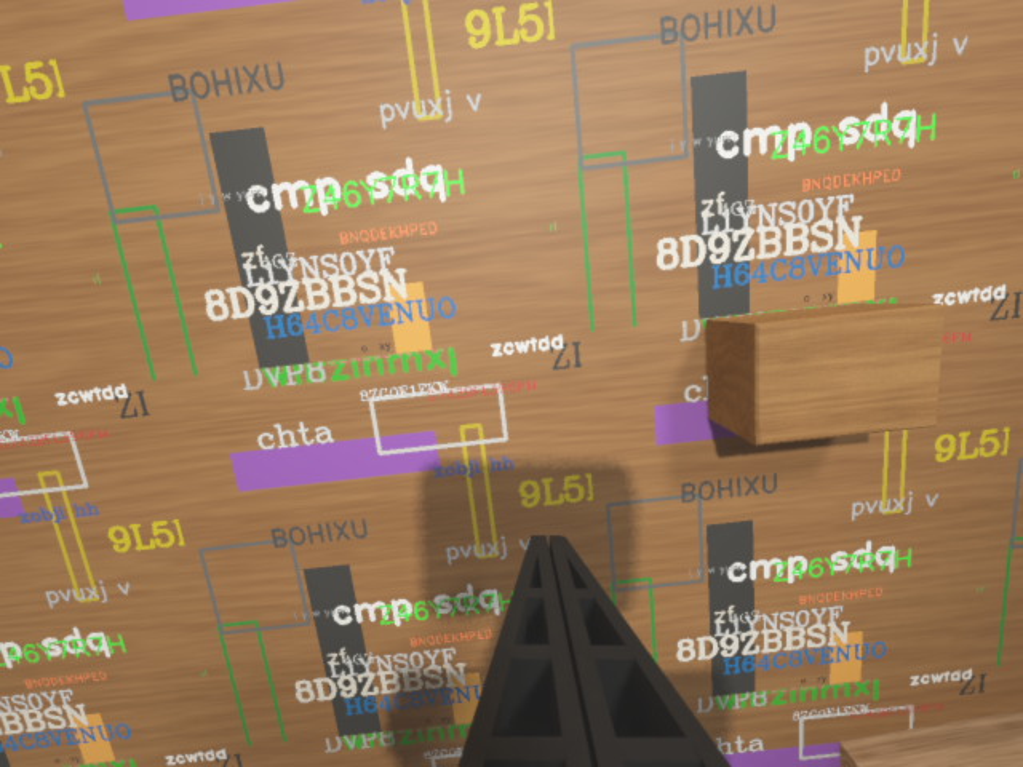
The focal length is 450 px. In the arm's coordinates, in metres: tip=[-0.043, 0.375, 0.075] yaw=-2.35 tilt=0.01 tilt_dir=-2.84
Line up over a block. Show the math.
Block: pixel (825, 371)
Going straight down, the gripper lands at: (534, 472)
Gap right in the image ~ 0.077 m
Gap up in the image ~ 0.043 m
Image right, in the arm's axes = (cos(yaw), sin(yaw)) = (cos(-2.35), sin(-2.35)) = (-0.703, -0.711)
Image up, in the arm's axes = (-sin(yaw), cos(yaw)) = (0.711, -0.703)
Move = gap right * image right + gap up * image up = 0.077 * (-0.703, -0.711) + 0.043 * (0.711, -0.703) = (-0.024, -0.085) m
New position = tip + move = (-0.043, 0.375) + (-0.024, -0.085) = (-0.067, 0.290) m
Length of the move = sqrt((-0.024)**2 + (-0.085)**2) = 0.088 m
Lined up before the move (within 0.02 m)? 0.088 >= 0.02, so no
